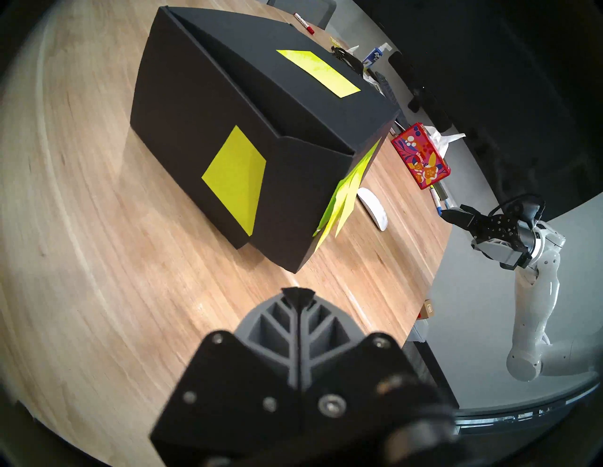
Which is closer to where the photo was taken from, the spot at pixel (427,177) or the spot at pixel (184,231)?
the spot at pixel (184,231)

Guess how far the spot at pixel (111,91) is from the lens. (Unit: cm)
24.6 cm

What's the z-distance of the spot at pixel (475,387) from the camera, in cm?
150.2 cm

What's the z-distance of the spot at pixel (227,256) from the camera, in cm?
27.1 cm

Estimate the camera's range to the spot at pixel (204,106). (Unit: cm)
18.0 cm

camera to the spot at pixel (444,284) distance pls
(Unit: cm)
140.1 cm

